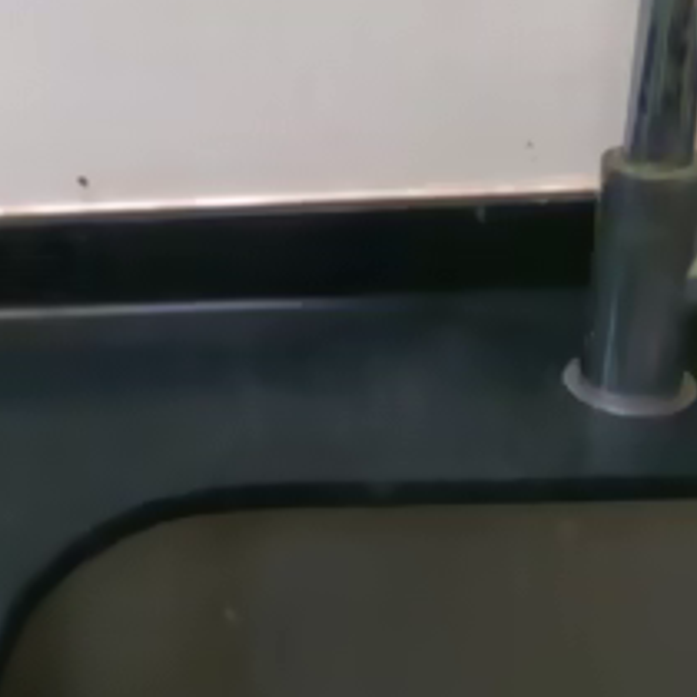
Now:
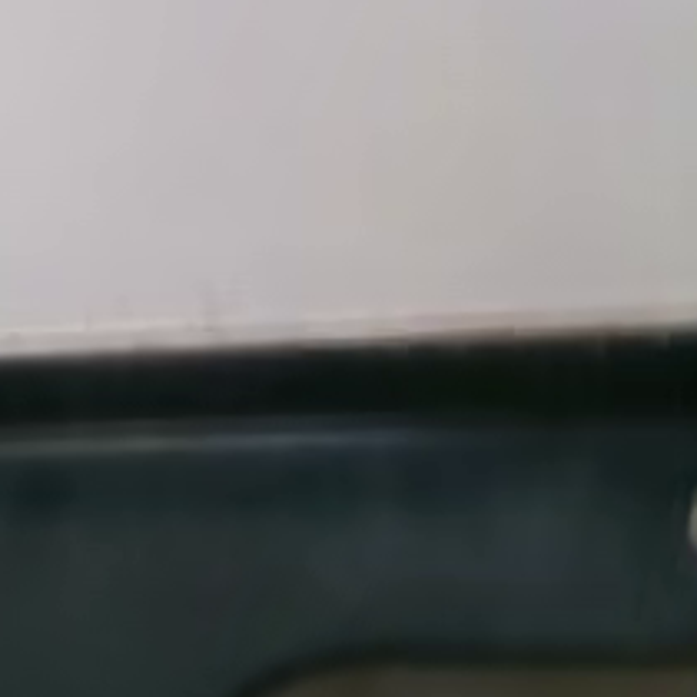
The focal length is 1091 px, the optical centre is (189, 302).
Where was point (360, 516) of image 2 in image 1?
[231, 376]
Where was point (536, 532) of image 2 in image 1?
[409, 387]
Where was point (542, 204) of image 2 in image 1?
[422, 64]
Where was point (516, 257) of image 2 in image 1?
[396, 121]
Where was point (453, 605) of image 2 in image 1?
[322, 449]
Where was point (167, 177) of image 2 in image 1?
[40, 28]
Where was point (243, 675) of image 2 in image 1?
[100, 515]
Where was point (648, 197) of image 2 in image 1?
[527, 59]
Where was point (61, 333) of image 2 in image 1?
out of view
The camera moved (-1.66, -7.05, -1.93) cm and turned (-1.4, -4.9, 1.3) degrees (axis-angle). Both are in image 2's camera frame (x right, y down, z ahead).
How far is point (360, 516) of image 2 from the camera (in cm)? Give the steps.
Match in image 1: (231, 376)
Lens distortion: small
Corrected for the turn = (231, 376) rotated by (1.4, 4.9, -1.3) degrees = (326, 348)
Disparity in y = 348 − 516 = -168 px
Pixels from centre = 348 − 302 = 46 px
Depth = (focal length × move down − pixels from centre × move ahead) / disparity = (1091 × (-7.05) − 46 × (-1.93)) / (-168) = (-7691.55 − (-88.78)) / (-168) = -7602.77 / (-168) = 45.3 cm
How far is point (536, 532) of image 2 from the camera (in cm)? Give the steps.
Match in image 1: (409, 387)
Lens distortion: small
Corrected for the turn = (409, 387) rotated by (1.4, 4.9, -1.3) degrees = (509, 356)
Disparity in y = 356 − 532 = -176 px
Pixels from centre = 356 − 302 = 54 px
Depth = (focal length × move down − pixels from centre × move ahead) / disparity = (1091 × (-7.05) − 54 × (-1.93)) / (-176) = (-7691.55 − (-104.22)) / (-176) = -7587.33 / (-176) = 43.1 cm
